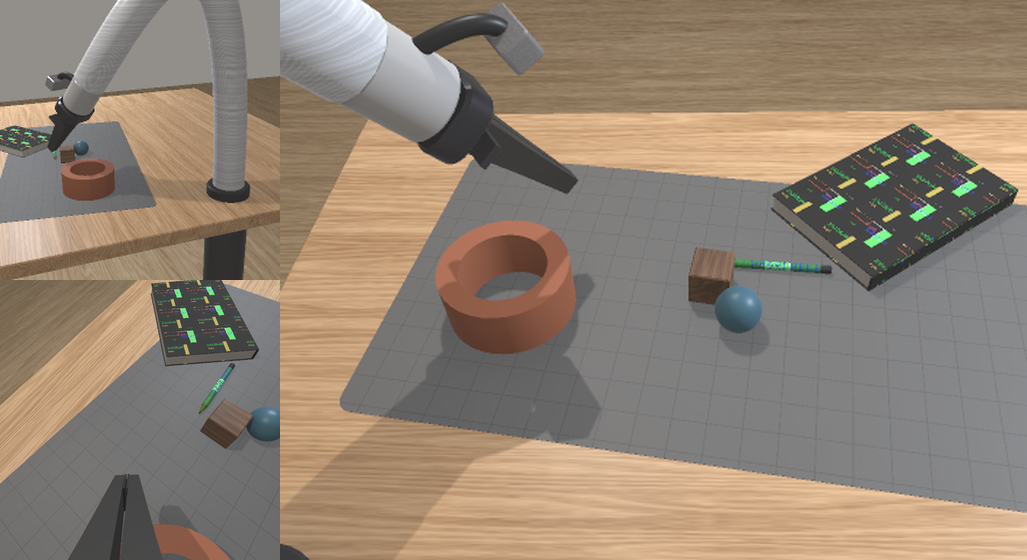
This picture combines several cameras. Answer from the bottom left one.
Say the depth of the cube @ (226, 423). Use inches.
8.2 inches
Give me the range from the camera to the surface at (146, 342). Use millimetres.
320 millimetres
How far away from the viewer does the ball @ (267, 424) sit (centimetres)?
20.6 centimetres
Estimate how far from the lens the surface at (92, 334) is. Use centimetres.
33.1 centimetres
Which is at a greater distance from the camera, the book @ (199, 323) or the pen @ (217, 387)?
the book
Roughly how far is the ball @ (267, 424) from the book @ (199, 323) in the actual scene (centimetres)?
19.3 centimetres
